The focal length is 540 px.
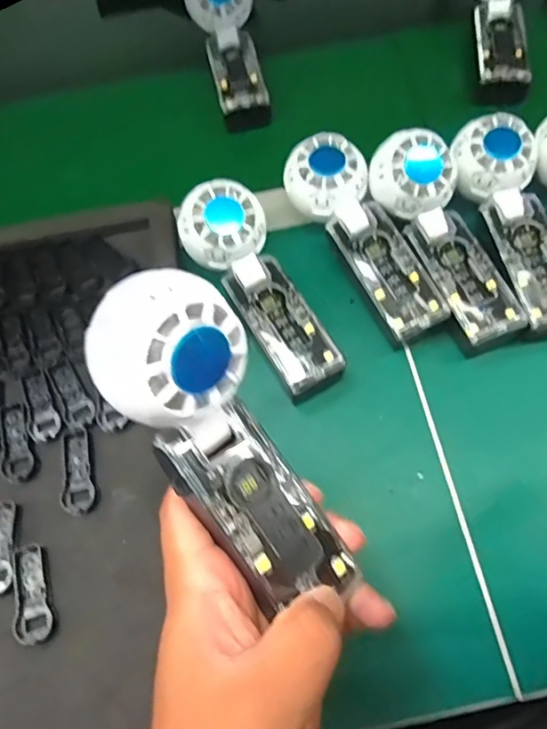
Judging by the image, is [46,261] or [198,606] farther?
[46,261]

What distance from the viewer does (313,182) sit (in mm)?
389

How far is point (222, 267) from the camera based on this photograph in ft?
1.30

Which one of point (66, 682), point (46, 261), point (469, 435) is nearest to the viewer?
point (66, 682)

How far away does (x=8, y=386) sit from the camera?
1.267 ft

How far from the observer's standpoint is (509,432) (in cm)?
36.0

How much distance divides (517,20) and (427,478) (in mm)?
440

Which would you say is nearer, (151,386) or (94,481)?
(151,386)

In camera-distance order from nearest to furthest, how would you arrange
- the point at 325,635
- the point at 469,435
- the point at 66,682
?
the point at 325,635
the point at 66,682
the point at 469,435

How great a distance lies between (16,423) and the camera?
1.232 ft

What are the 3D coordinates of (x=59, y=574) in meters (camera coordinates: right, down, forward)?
(-0.132, 0.129, 0.337)

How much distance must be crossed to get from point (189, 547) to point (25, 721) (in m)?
0.18

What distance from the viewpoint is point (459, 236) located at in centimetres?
39.0

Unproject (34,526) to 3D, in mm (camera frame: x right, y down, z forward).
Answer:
(-152, 103, 349)

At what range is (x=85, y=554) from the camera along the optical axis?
13.44 inches

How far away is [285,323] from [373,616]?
20.3 cm

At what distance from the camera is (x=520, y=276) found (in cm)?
37.3

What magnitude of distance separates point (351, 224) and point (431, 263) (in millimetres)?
65

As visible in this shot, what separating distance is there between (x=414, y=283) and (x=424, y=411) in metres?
0.09

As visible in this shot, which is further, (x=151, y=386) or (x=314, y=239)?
(x=314, y=239)

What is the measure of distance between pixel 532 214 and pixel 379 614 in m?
0.30

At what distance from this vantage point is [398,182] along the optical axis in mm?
380

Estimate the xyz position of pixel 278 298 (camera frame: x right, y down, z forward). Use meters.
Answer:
(0.004, -0.048, 0.383)
